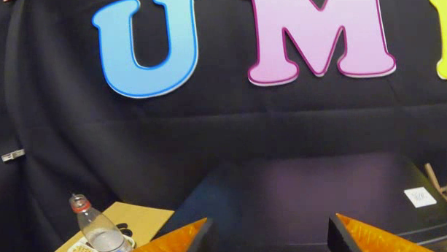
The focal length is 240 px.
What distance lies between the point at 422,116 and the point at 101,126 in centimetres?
88.5

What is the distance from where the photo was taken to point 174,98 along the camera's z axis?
0.559 metres

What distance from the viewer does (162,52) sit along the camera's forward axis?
1.754 ft

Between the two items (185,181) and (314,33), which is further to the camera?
(185,181)

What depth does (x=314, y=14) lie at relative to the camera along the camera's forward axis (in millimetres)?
435

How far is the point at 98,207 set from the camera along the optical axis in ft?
2.505

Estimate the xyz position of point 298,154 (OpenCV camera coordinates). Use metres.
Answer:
(0.174, 0.078, 0.530)

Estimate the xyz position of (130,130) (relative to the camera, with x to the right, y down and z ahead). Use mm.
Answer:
(-261, 16, 616)

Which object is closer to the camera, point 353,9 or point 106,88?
point 353,9

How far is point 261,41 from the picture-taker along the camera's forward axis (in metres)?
0.479

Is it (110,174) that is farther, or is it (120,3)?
(110,174)

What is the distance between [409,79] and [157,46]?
62.2 cm

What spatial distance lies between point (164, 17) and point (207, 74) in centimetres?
20.6

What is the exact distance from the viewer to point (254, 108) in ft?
1.720

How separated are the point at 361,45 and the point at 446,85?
0.912ft

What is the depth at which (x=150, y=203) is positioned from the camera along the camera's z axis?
680mm

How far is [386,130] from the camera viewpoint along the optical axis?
1.512ft
